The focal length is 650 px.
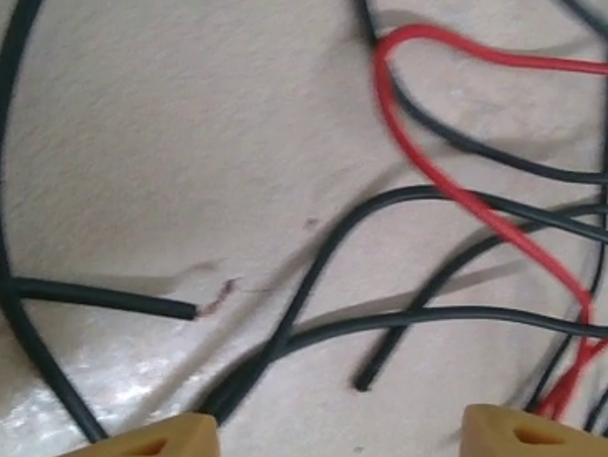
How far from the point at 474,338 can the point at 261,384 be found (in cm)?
7.0

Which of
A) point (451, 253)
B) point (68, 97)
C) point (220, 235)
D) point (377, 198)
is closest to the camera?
point (68, 97)

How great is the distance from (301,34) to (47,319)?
6.9cm

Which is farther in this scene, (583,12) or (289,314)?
(583,12)

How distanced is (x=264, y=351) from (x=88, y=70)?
64mm

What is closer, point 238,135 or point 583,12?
point 238,135

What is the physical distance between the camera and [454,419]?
18.0 centimetres

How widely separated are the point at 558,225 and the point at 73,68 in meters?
0.137

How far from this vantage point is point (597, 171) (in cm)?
20.3

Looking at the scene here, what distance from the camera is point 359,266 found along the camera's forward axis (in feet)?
0.482

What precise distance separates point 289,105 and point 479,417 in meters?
0.070

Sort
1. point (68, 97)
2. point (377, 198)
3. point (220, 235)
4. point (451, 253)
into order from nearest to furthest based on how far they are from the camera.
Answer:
point (68, 97) → point (220, 235) → point (377, 198) → point (451, 253)

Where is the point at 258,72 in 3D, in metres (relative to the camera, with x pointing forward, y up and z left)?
(0.122, 0.029, 0.009)

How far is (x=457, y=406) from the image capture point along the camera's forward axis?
180mm

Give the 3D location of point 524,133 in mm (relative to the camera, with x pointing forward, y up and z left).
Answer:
(175, 26, -61)

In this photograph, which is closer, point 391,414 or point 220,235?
point 220,235

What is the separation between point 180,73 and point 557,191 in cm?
12.6

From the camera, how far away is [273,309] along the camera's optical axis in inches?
5.30

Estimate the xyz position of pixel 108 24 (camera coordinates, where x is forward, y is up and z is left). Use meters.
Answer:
(0.104, 0.033, 0.031)

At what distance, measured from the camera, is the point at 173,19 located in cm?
11.0

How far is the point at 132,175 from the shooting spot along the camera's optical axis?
0.111 metres

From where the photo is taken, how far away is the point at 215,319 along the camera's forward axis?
12.7 centimetres

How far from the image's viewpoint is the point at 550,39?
175mm
